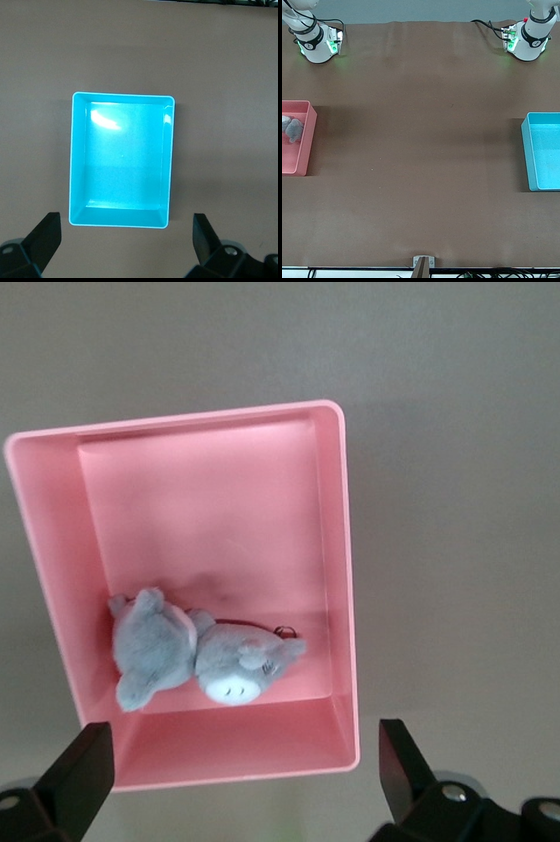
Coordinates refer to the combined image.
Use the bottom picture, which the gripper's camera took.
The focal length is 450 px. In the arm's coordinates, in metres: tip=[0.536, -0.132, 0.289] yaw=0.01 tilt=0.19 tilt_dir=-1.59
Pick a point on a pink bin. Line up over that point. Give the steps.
Pink bin: at (203, 492)
Where the gripper would land: (262, 535)
Error right in the image ≈ -0.055 m
Error up in the image ≈ 0.043 m
Image right, in the arm's axes = (cos(yaw), sin(yaw)) = (cos(0.01), sin(0.01)) = (1.000, 0.010)
Image up, in the arm's axes = (-sin(yaw), cos(yaw)) = (-0.010, 1.000)
Move = error right × image right + error up × image up = -0.055 × (1.000, 0.010) + 0.043 × (-0.010, 1.000) = (-0.055, 0.042) m
Goal = tip + move = (0.536, -0.132) + (-0.055, 0.042) = (0.481, -0.090) m
Distance to move = √((-0.055)² + 0.042²) = 0.069 m
Lined up before moving (within 0.02 m)? 0.069 ≥ 0.02, so no
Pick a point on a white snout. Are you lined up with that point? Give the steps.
White snout: at (233, 690)
Where the gripper would land: (262, 535)
Error right in the image ≈ -0.027 m
Error up in the image ≈ -0.125 m
Image right, in the arm's axes = (cos(yaw), sin(yaw)) = (cos(0.01), sin(0.01)) = (1.000, 0.010)
Image up, in the arm's axes = (-sin(yaw), cos(yaw)) = (-0.010, 1.000)
Move = error right × image right + error up × image up = -0.027 × (1.000, 0.010) + (-0.125) × (-0.010, 1.000) = (-0.026, -0.125) m
Goal = tip + move = (0.536, -0.132) + (-0.026, -0.125) = (0.510, -0.257) m
Distance to move = √((-0.026)² + (-0.125)²) = 0.128 m
Lined up (within 0.02 m)? 0.128 ≥ 0.02, so no
